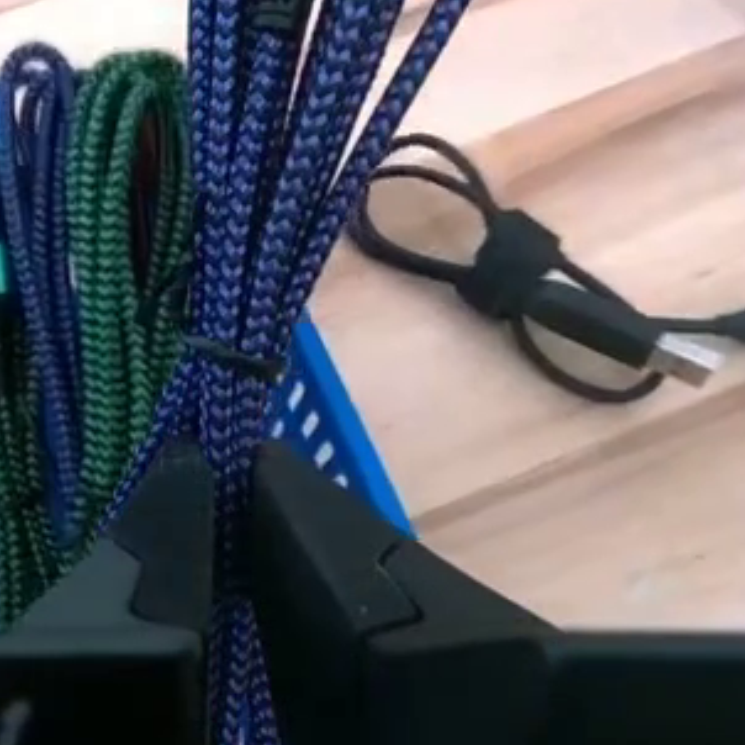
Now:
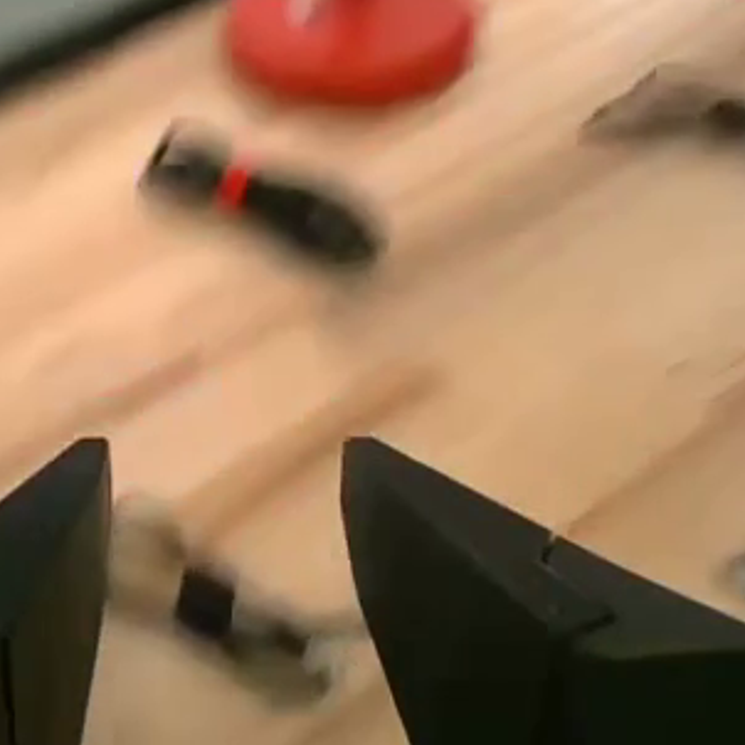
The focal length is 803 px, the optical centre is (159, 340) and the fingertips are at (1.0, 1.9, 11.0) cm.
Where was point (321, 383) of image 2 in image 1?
[712, 15]
